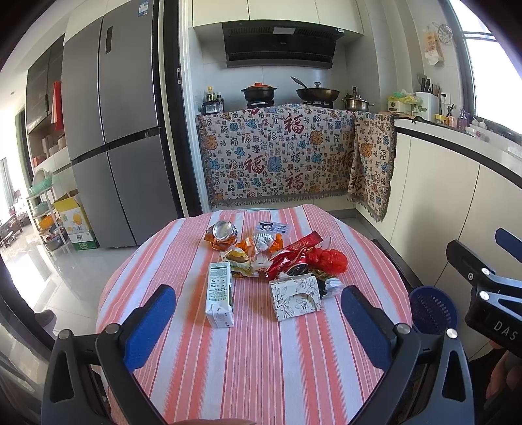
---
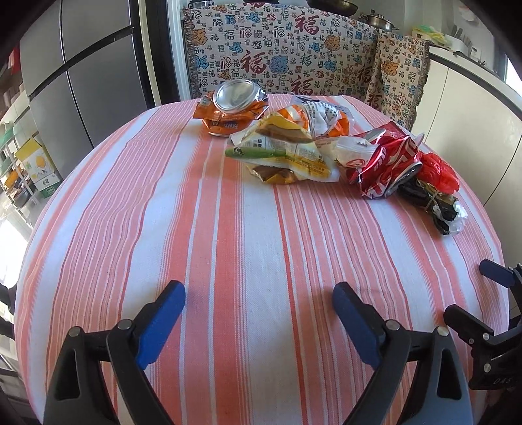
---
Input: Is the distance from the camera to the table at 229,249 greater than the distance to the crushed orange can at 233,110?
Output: No.
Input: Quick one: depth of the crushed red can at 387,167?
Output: ~13.3 cm.
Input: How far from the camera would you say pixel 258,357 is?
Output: ~8.5 cm.
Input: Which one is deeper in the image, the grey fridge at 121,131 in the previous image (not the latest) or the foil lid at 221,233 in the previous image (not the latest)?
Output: The grey fridge.
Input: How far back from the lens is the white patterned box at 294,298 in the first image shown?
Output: ~29.5 cm.
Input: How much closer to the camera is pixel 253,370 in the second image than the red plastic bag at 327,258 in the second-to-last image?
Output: 27.4 cm.
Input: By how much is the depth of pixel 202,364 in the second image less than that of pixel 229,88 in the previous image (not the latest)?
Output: 114.7 cm.
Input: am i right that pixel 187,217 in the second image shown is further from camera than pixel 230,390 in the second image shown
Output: Yes.
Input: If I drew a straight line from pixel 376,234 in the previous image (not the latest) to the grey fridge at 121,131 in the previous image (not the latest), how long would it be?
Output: ~157.4 cm.
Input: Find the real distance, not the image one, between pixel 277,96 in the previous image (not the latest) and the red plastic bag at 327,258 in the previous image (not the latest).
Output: ~139.0 cm.
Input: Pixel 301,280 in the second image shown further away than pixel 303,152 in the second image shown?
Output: No.
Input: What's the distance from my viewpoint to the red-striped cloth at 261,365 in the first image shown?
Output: ~22.0 cm.
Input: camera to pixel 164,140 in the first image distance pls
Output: ~88.3 cm.
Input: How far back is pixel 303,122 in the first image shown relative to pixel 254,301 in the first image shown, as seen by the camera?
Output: ~62.2 cm.
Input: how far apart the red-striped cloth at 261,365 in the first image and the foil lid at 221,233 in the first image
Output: ~28.3 cm.
